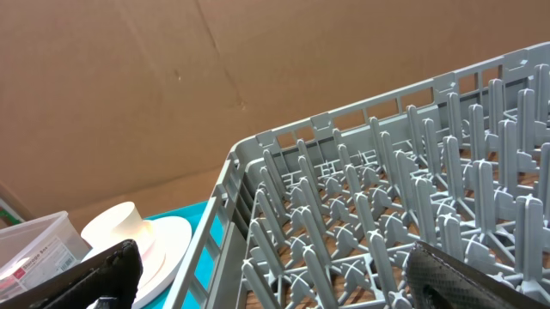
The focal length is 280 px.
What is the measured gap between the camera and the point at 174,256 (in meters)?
0.388

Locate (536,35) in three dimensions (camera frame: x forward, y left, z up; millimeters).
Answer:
(490, -468, 209)

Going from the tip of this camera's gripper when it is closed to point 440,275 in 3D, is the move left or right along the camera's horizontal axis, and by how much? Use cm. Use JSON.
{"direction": "right", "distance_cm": 4.7}

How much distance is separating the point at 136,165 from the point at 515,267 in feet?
2.394

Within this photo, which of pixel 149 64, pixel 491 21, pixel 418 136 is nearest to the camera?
pixel 418 136

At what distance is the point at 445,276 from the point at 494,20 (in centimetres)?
60.0

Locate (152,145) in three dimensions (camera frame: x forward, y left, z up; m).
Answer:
(0.676, 0.291, 0.019)

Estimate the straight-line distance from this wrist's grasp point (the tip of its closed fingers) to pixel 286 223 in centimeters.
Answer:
30.8

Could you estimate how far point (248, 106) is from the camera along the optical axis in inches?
23.92

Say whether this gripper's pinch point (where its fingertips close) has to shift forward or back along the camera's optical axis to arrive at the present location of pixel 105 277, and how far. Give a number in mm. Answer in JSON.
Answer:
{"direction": "back", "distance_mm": 19}

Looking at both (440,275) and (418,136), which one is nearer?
(440,275)

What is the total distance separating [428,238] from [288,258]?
0.157 metres

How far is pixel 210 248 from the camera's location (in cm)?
29.1

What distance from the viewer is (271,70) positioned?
56.8 cm

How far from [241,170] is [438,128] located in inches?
12.48

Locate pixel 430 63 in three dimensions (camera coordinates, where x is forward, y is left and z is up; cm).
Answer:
(53.0, -30.4, 17.2)

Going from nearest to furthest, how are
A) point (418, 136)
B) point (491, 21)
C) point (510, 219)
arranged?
point (510, 219) → point (418, 136) → point (491, 21)

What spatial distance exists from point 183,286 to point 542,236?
0.281m

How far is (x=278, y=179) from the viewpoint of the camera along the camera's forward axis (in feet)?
1.492

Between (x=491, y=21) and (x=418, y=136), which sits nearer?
(x=418, y=136)

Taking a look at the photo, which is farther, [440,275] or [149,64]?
[149,64]

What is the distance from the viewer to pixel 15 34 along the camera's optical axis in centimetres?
58.8

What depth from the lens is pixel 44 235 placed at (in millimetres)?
432

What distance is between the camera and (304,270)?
0.299m

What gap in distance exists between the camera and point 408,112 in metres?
0.413

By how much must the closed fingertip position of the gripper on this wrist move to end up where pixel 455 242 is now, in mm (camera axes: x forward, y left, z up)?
(138, -154, -40)

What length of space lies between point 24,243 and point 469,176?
0.728m
